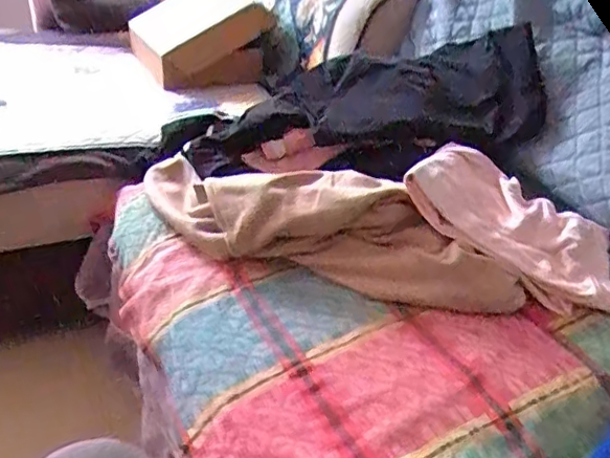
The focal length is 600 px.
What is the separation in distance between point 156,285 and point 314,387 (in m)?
0.301

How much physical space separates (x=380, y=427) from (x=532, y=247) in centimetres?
34.3

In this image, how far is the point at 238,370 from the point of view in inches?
27.05

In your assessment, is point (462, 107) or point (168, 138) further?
point (168, 138)

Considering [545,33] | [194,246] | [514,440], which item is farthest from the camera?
[545,33]

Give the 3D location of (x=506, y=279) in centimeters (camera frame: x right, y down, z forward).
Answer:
(25.5, 6.3, 75.5)

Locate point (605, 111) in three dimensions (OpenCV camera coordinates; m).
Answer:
(0.432, -0.169, 0.859)

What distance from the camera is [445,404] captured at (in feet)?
2.030

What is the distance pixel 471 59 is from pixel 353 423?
0.685 metres

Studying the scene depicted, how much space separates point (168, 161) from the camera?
1.043 metres

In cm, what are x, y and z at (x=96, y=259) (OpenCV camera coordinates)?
(-41.9, 6.1, 119.4)

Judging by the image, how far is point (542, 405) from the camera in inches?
25.02

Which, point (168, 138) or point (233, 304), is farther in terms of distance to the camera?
point (168, 138)

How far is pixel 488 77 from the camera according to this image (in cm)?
99.1

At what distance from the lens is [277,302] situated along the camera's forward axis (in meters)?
0.770

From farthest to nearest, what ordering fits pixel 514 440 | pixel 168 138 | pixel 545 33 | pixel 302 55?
pixel 302 55 > pixel 168 138 > pixel 545 33 > pixel 514 440

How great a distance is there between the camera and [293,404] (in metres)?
0.629

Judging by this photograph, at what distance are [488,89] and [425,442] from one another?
62.3 cm

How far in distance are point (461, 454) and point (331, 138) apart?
56.5 centimetres

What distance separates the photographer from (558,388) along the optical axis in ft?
2.138

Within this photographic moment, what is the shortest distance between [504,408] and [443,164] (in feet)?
1.154

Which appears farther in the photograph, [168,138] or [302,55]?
[302,55]

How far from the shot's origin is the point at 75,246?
3.852 ft
